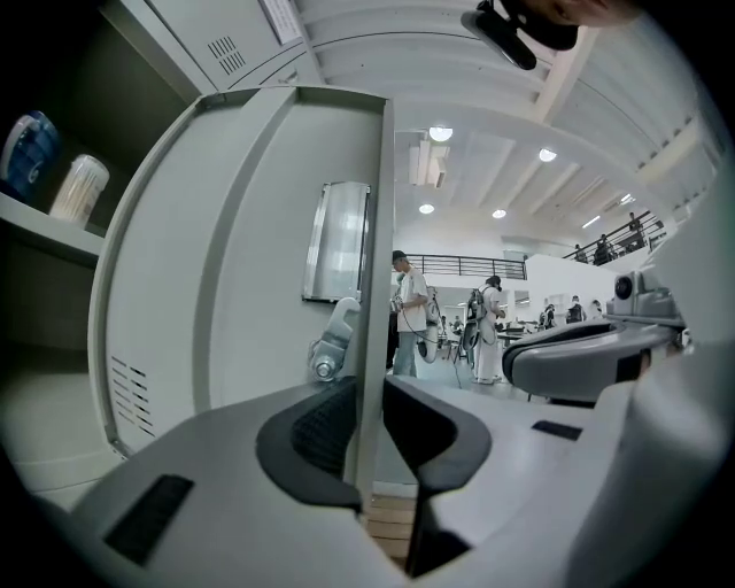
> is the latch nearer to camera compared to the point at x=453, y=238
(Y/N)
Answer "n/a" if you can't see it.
Y.
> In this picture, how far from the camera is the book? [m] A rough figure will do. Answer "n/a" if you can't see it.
n/a
